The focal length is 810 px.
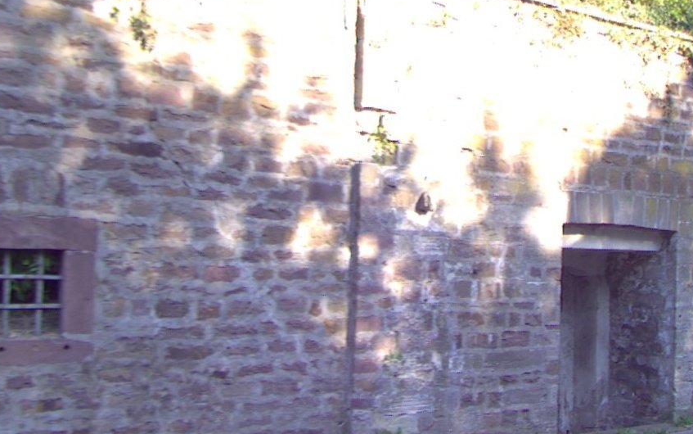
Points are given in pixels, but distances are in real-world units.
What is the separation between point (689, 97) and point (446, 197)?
334 cm

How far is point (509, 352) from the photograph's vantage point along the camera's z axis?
23.1 feet

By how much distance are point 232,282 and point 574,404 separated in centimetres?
495

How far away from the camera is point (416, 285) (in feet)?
21.8

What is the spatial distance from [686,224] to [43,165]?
6213 millimetres

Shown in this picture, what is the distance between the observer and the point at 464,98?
22.7 feet

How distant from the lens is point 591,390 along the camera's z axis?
896cm

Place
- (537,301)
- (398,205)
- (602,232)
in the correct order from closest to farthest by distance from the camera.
(398,205) < (537,301) < (602,232)

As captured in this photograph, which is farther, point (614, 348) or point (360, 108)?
point (614, 348)

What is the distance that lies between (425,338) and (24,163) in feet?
10.8

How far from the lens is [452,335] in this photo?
6743 mm

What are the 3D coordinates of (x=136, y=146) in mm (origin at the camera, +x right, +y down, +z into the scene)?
(-1420, -451, 5629)

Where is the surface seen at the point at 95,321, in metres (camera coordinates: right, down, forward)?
(-1.68, 0.68, 5.52)

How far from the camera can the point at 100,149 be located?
5565mm

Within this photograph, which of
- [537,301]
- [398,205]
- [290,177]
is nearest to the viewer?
[290,177]

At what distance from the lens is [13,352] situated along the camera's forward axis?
5285 mm

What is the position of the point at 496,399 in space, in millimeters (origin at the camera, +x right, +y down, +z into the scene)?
(1338, 1556, 7013)

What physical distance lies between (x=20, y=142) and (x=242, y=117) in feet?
4.96

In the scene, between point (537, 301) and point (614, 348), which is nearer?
point (537, 301)

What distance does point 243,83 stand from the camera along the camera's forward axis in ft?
19.9

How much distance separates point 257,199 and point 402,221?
1.25 metres

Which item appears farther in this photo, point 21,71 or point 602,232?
point 602,232

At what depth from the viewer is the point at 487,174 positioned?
703cm
